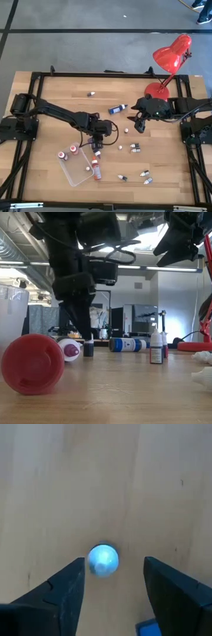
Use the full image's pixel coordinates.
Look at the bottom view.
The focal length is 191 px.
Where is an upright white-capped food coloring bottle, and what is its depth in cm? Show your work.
Pixel: (103, 560)
Edges: (103, 544), (103, 576)
Size in the image = 576 − 544 = 32 px
Actual size ≈ 1.8 cm
Distance = focal length × actual size ÷ size in the image = 191 × 1.8 ÷ 32 = 10.7 cm
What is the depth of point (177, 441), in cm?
13.1
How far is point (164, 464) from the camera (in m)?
0.13
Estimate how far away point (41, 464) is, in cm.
14.2
